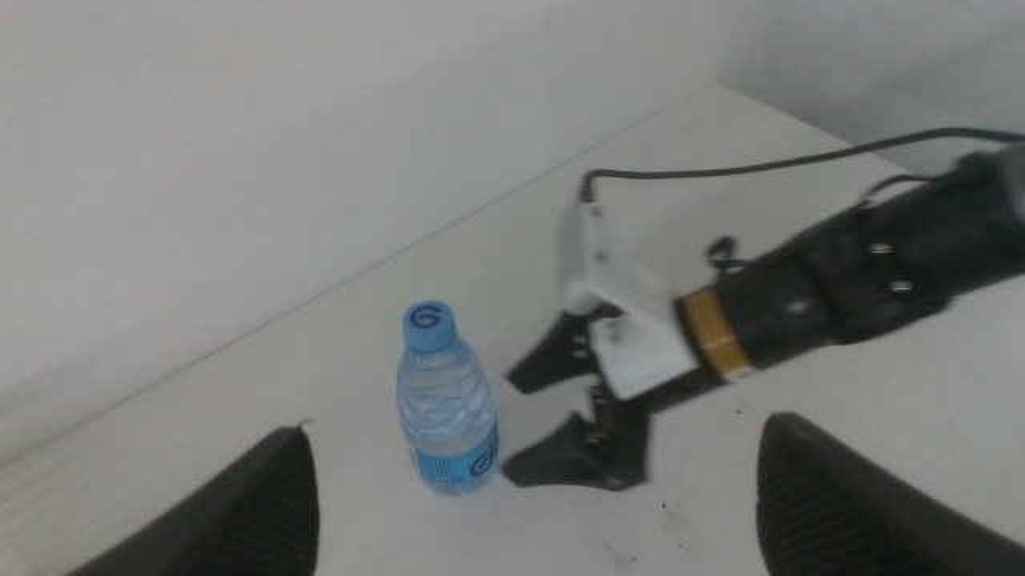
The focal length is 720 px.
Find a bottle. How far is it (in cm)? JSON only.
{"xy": [446, 405], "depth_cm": 46.1}
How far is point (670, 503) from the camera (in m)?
0.52
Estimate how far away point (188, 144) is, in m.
0.54
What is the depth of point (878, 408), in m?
0.56
